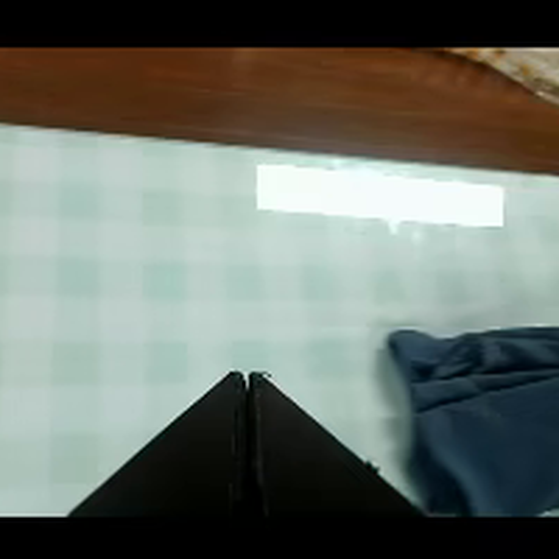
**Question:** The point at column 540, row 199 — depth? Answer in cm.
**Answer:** 81.6 cm

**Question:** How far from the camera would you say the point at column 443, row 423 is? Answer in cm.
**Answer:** 60.7 cm

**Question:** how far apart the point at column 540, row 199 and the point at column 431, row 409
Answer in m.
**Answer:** 0.335 m

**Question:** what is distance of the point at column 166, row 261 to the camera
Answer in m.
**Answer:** 0.612 m

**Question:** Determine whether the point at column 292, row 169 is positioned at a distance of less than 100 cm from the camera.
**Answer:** Yes

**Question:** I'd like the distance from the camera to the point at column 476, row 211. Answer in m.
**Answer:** 0.773 m

